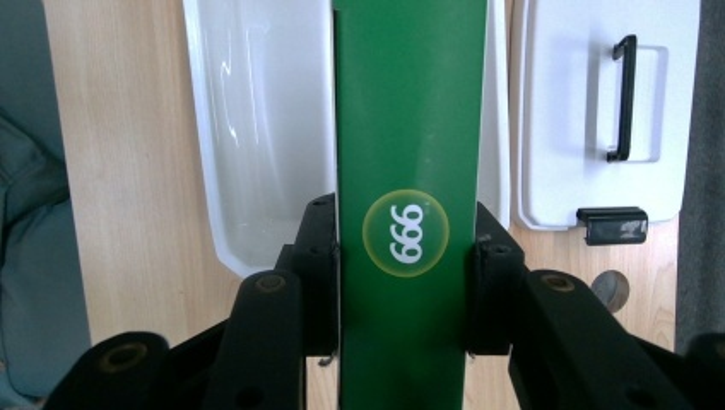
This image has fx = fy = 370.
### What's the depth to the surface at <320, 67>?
32.6 centimetres

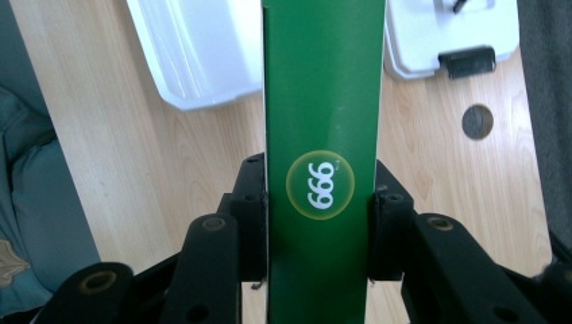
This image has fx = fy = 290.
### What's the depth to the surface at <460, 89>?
38.9 centimetres

